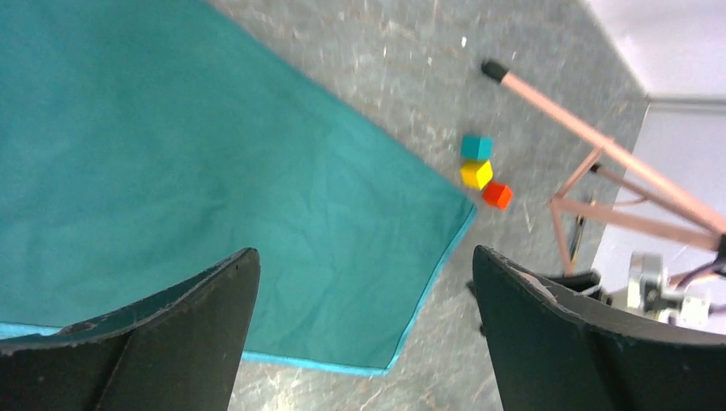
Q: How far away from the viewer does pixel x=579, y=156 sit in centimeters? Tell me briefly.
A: 64.4 centimeters or so.
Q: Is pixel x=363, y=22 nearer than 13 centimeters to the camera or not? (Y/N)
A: N
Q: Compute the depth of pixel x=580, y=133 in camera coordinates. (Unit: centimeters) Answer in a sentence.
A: Pixel x=580, y=133 sits about 40.1 centimeters away.
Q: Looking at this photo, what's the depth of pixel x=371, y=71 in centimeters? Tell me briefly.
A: 33.2 centimeters, roughly.
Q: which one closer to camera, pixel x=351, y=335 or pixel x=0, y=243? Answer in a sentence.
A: I'd say pixel x=0, y=243.
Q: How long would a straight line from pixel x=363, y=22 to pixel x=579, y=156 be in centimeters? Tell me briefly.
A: About 50.4 centimeters apart.
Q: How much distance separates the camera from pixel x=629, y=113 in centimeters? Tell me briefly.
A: Roughly 73.9 centimeters.
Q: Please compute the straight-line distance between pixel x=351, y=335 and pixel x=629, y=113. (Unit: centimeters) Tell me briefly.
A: Approximately 71.9 centimeters.
